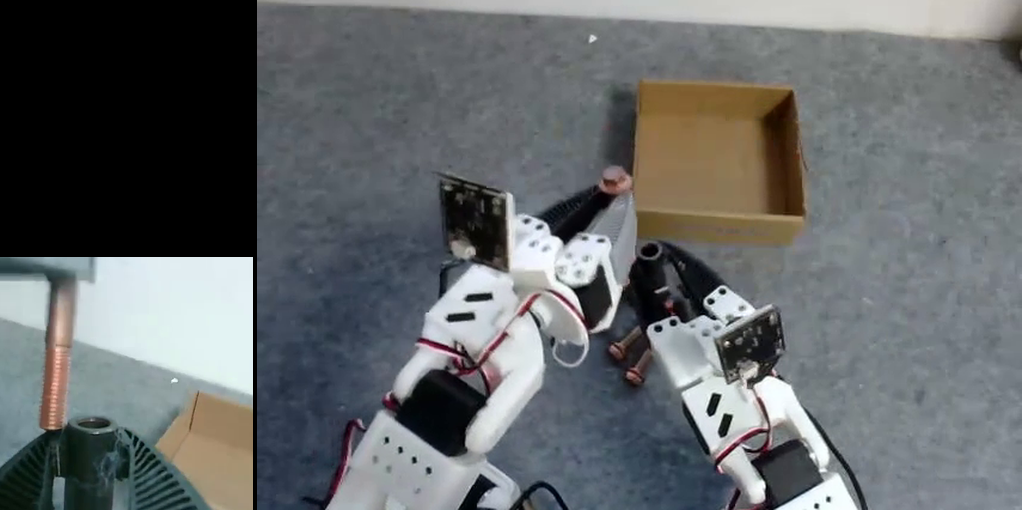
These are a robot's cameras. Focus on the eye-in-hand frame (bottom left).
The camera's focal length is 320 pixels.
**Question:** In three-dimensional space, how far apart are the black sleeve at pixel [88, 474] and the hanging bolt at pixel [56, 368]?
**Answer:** 3.9 centimeters

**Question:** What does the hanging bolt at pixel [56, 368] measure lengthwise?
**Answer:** 5.5 centimeters

